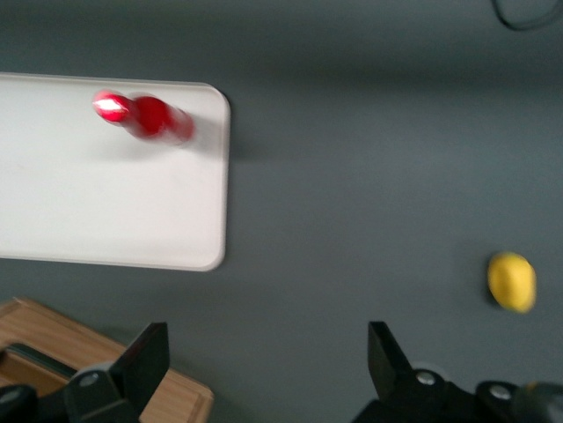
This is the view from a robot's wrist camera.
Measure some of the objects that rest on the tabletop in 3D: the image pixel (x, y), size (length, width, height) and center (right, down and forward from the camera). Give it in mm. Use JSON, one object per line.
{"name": "yellow lemon", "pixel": [511, 278], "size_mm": [86, 57, 49], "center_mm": [334, 101, 491]}

